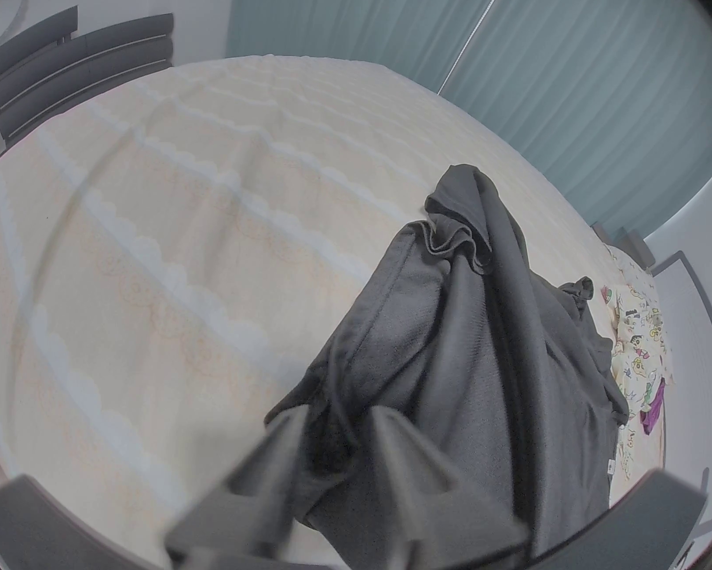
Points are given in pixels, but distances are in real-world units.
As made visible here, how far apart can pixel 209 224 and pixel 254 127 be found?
5.63 inches

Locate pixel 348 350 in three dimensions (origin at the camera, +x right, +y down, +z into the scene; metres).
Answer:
(-0.003, 0.030, 0.101)

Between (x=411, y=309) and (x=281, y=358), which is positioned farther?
(x=411, y=309)

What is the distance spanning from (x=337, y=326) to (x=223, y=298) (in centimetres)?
6.2

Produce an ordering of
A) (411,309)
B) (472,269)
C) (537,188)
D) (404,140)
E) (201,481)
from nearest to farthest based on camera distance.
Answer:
(201,481) < (411,309) < (472,269) < (404,140) < (537,188)

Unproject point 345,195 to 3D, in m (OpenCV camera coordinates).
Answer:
(-0.008, -0.074, 0.181)

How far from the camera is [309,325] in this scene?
11.7 centimetres

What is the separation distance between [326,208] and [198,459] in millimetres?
169

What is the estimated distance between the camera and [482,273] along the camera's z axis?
6.31 inches

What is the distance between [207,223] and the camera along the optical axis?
0.402 ft

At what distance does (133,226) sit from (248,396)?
126 millimetres

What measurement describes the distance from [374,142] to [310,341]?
256 millimetres

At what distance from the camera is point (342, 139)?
0.233 meters

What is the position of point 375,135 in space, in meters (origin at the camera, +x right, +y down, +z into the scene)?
(0.028, -0.196, 0.270)

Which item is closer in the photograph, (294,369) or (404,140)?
(294,369)

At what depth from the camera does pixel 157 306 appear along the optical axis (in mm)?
90

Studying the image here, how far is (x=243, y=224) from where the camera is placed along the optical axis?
0.434ft

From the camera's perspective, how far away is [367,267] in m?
0.151

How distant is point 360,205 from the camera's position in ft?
0.594

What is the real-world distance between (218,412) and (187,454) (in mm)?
24

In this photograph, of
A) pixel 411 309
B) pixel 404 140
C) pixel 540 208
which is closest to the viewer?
pixel 411 309

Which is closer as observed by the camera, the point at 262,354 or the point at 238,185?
the point at 262,354

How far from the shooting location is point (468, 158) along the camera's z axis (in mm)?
379
